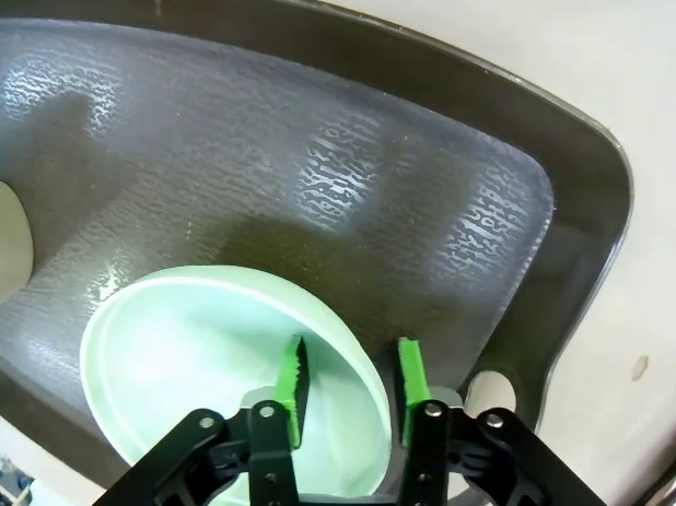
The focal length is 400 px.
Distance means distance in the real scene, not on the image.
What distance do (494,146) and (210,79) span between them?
0.358 ft

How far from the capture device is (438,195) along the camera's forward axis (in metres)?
0.141

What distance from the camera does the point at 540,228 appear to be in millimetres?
138

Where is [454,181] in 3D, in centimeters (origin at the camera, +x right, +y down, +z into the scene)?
(4.2, -2.6, 13.9)

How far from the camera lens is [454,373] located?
16.4cm

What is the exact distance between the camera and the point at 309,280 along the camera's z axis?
0.520 feet

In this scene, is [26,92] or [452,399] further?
[26,92]

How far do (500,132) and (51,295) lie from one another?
0.233m

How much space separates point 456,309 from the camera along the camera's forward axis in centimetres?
15.5

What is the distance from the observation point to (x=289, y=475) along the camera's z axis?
87 mm

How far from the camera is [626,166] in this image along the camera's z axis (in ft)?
0.336

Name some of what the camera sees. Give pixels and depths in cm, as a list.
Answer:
- tray (321,154): 14.2 cm
- mint-green bowl (188,363): 17.3 cm

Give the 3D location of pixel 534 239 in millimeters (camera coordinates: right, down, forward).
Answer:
(75, -5, 140)

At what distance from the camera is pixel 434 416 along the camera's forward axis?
109mm

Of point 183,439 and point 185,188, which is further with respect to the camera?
point 185,188

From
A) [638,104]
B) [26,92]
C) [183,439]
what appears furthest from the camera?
[26,92]

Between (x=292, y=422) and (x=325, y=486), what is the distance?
63mm

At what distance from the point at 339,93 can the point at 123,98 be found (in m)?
0.093
